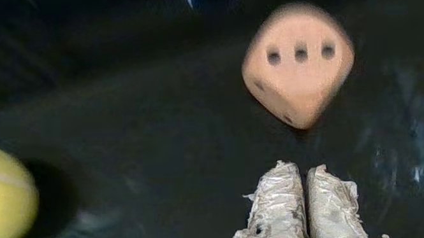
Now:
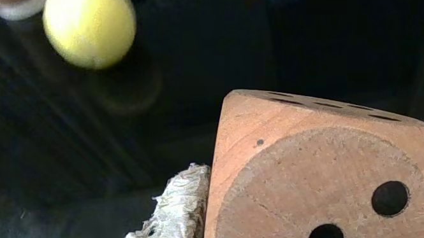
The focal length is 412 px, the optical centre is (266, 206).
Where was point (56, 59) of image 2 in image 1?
out of view
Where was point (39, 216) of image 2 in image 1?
out of view
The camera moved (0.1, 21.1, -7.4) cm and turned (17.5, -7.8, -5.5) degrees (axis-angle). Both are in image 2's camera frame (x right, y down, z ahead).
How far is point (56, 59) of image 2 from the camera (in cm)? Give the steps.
In image 1: out of view, so can't triangulate
Estimated depth ≈ 35.6 cm
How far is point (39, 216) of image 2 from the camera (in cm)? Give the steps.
In image 1: out of view, so can't triangulate
Estimated depth ≈ 29.7 cm
